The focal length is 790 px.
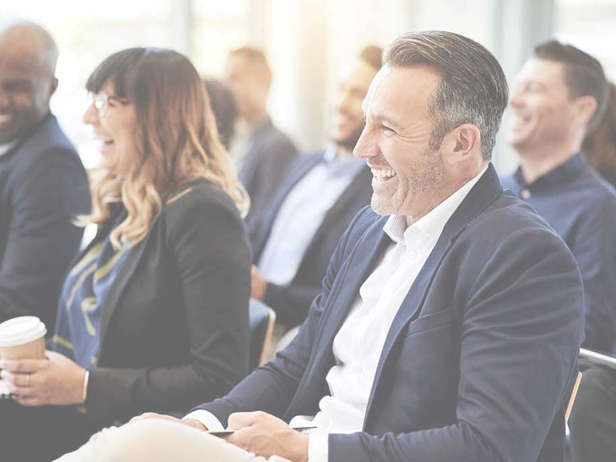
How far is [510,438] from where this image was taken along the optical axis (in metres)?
1.18

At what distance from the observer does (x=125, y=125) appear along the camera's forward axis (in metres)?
1.86

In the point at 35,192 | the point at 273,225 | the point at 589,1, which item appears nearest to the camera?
the point at 35,192

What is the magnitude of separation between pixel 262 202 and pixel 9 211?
1.79 metres

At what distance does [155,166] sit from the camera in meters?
1.89

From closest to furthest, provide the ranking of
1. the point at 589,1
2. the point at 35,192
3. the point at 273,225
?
the point at 35,192 → the point at 273,225 → the point at 589,1

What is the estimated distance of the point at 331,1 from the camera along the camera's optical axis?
4.80 m

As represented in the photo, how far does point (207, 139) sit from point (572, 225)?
3.80 feet

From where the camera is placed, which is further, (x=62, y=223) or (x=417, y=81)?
(x=62, y=223)

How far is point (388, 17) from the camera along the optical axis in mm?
4427

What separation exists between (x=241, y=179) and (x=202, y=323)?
2437 millimetres

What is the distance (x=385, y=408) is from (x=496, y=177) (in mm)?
439

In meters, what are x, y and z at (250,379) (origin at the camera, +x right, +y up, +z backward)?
(-0.12, -0.30, -1.59)

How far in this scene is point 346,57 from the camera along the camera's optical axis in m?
4.69

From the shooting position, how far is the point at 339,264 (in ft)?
5.34

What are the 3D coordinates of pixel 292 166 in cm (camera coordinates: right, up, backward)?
(-7, 30, -371)

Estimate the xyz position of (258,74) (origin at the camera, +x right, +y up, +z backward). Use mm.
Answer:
(-282, 889, -4506)

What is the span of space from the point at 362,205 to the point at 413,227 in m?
1.50

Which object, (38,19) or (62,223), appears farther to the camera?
(38,19)

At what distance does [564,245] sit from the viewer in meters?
1.23

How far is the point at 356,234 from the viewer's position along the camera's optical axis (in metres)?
1.62

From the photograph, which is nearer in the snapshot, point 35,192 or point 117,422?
point 117,422

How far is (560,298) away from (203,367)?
85 cm
